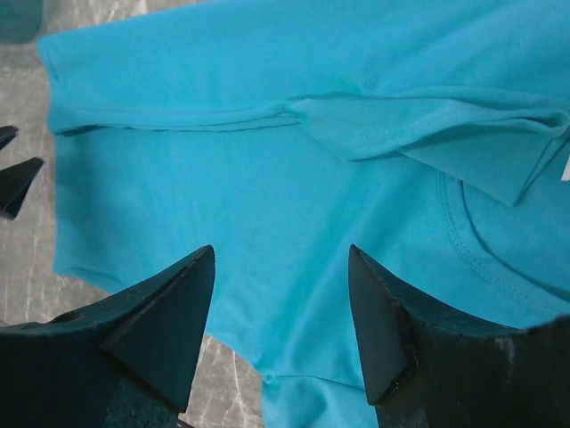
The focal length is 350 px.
Q: To end up at the collar @ (499, 259), should the cloth @ (285, 205) be nudged left or right?
A: right
Q: Looking at this image, if the gripper moves 54 mm forward, will the fingertips travel beyond the collar @ (499, 259)? Reply YES or NO.
A: YES
